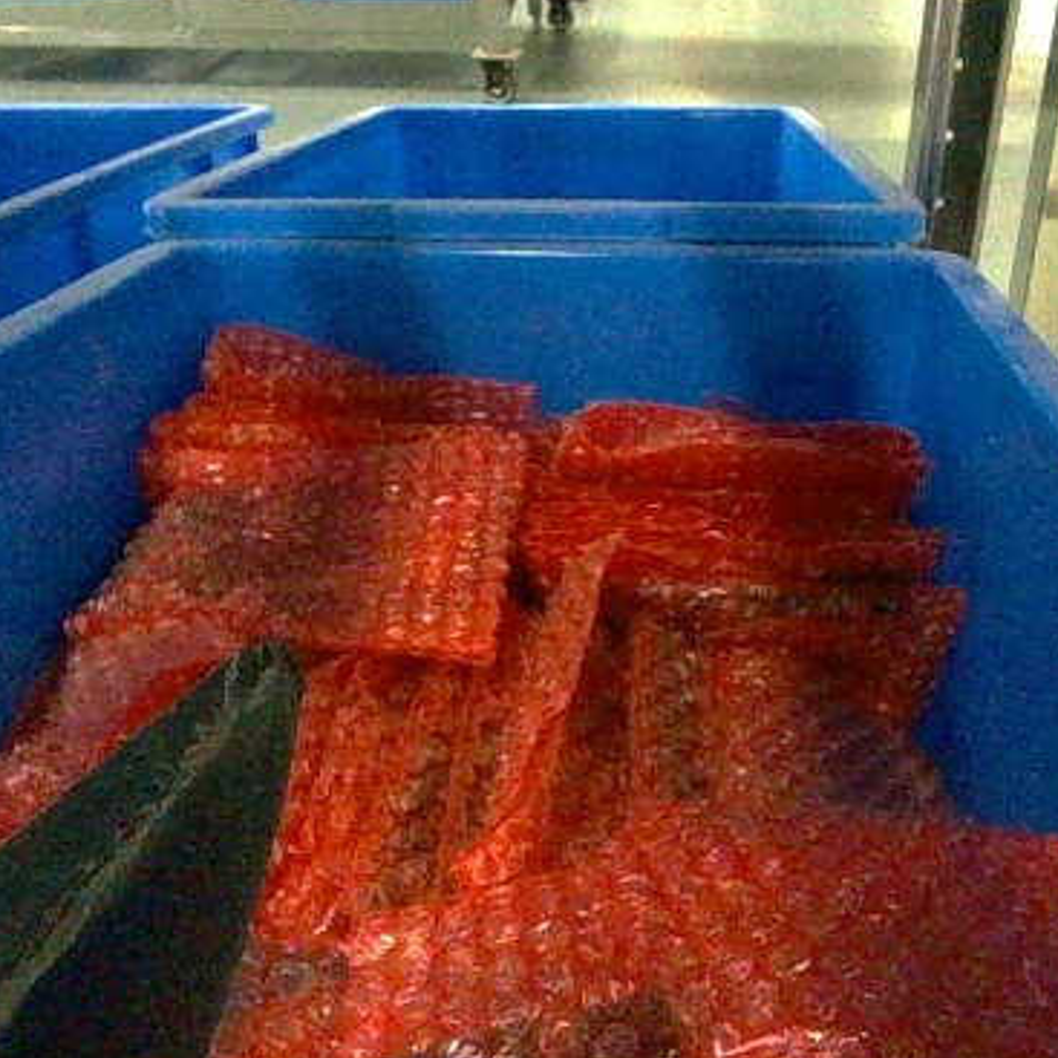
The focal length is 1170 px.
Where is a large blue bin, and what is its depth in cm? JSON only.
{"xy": [722, 174], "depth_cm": 95.0}
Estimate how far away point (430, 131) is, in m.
0.93
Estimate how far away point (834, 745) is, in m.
0.37
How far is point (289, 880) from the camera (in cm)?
26.3
